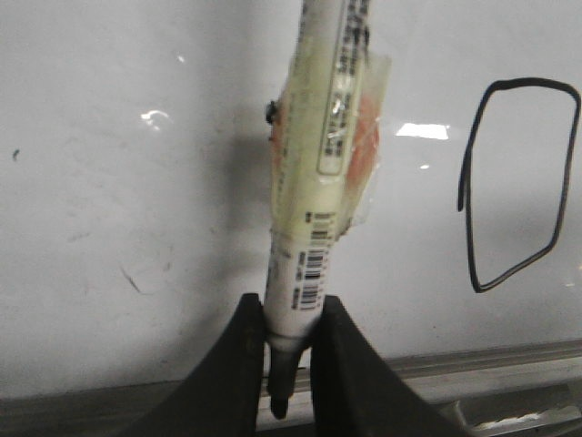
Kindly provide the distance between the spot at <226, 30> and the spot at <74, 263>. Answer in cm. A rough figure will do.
8 cm
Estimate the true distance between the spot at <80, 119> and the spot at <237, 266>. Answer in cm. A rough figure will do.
6 cm
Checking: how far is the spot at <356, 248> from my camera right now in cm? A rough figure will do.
16 cm
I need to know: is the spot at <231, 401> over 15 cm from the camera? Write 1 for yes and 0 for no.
0
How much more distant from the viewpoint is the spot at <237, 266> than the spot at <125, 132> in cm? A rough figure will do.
2 cm
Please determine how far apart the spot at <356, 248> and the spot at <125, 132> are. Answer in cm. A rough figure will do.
8 cm
